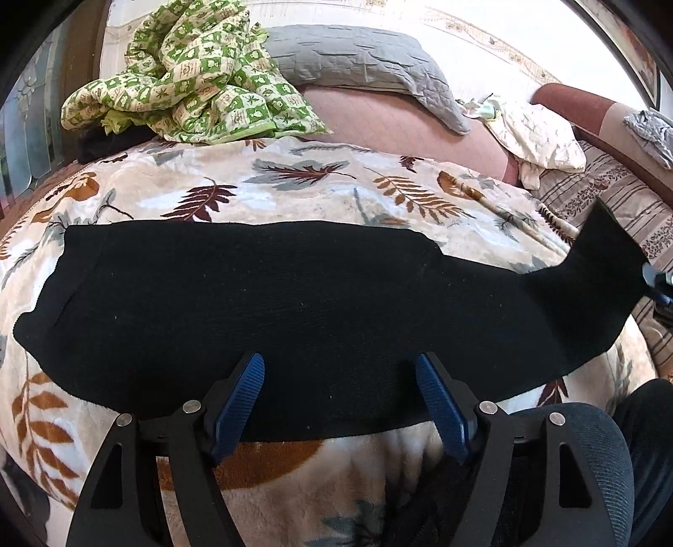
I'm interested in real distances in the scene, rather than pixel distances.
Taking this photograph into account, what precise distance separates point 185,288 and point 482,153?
0.809 meters

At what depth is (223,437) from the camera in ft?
0.221

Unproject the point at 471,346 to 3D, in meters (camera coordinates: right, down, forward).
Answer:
(0.086, 0.038, 0.151)

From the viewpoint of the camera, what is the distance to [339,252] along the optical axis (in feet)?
0.570

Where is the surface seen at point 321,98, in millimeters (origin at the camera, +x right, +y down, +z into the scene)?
(-41, -478, 538)

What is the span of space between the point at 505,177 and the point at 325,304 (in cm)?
82.3

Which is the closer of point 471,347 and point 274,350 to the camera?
point 274,350

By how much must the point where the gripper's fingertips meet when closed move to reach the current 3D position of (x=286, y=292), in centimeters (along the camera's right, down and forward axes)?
(-2.9, -3.2, 1.7)

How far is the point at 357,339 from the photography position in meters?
0.139

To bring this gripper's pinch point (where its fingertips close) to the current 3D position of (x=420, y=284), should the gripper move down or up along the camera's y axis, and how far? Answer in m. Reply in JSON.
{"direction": "up", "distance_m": 0.037}

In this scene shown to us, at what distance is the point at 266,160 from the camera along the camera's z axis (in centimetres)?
37.0

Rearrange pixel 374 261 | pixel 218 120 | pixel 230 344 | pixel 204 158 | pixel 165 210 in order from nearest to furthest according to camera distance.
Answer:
pixel 230 344, pixel 374 261, pixel 165 210, pixel 204 158, pixel 218 120

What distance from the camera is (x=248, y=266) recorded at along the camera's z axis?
0.153 meters

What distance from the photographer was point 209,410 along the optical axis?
0.237 ft

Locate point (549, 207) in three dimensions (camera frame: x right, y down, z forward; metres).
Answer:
(0.617, -0.233, 0.552)

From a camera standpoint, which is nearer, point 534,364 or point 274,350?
point 274,350

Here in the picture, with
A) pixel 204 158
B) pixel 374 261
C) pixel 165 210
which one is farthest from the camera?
pixel 204 158

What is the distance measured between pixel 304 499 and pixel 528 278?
0.261 metres

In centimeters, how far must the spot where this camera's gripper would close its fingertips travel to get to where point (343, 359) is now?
0.3

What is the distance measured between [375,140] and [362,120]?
0.213 ft

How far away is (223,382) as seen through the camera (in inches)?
3.48

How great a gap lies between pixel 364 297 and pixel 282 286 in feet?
0.161

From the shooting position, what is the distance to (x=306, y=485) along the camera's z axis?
9.4 centimetres

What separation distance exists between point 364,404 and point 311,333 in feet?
0.151

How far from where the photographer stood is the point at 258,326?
0.132 metres

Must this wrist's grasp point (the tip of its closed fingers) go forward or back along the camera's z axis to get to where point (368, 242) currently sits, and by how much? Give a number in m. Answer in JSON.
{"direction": "forward", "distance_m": 0.055}

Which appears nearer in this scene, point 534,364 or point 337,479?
point 337,479
